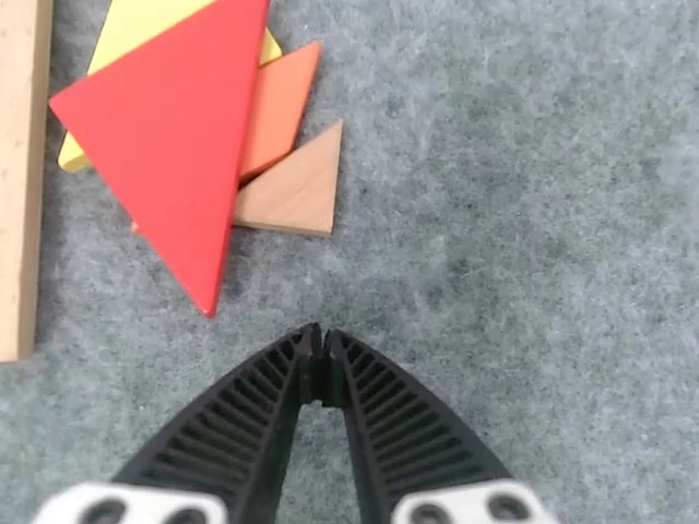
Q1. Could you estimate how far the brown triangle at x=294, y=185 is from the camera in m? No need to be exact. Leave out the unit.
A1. 0.13

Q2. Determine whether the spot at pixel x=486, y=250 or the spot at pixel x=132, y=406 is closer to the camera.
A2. spot at pixel x=132, y=406

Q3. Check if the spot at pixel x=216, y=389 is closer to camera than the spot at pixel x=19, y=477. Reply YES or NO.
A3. YES

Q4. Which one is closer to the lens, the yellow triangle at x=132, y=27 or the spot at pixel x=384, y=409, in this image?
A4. spot at pixel x=384, y=409

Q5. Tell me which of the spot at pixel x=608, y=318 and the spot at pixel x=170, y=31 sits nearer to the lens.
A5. spot at pixel x=170, y=31

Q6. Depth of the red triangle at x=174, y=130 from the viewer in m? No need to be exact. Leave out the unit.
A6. 0.12

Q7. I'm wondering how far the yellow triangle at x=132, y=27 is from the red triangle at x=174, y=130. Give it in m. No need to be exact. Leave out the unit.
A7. 0.04

